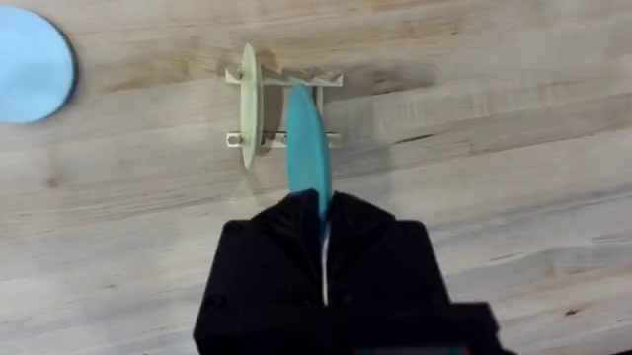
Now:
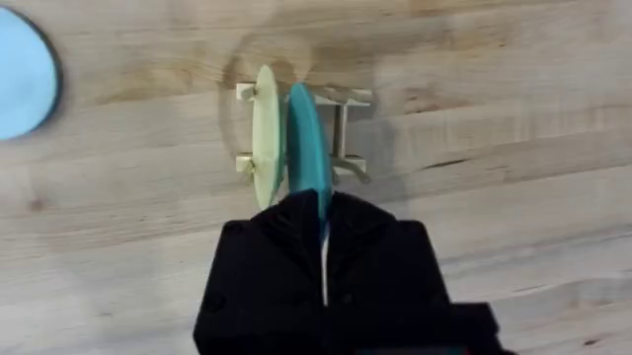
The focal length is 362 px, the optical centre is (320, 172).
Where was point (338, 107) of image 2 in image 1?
[314, 88]
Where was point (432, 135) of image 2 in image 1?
[400, 113]
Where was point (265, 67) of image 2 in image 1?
[247, 49]
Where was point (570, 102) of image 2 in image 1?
[521, 80]
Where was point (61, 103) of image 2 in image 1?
[77, 91]
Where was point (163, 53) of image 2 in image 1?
[163, 47]
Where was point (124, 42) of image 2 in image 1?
[131, 39]
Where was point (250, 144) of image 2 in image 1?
[239, 123]
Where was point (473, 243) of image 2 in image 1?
[447, 212]
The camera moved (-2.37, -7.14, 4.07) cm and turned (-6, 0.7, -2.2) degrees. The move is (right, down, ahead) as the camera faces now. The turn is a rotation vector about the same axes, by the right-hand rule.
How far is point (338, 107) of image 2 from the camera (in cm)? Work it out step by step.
In image 1: (314, 88)
Lens distortion: small
Without the rotation = (314, 88) rotated by (6, -0.7, 2.2) degrees = (313, 47)
Parallax in y = 47 - 107 = -60 px
Pixels from centre = 47 - 172 = -125 px
Depth = (focal length · move down - pixels from centre · move ahead) / parallax = (362 · (-7.14) - (-125) · 4.07) / (-60) = (-2584.68 - (-508.75)) / (-60) = -2075.93 / (-60) = 34.6 cm
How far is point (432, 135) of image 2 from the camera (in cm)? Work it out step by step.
In image 1: (400, 113)
Lens distortion: small
Without the rotation = (400, 113) rotated by (6, -0.7, 2.2) degrees = (400, 77)
Parallax in y = 77 - 135 = -58 px
Pixels from centre = 77 - 172 = -95 px
Depth = (focal length · move down - pixels from centre · move ahead) / parallax = (362 · (-7.14) - (-95) · 4.07) / (-58) = (-2584.68 - (-386.65)) / (-58) = -2198.03 / (-58) = 37.9 cm
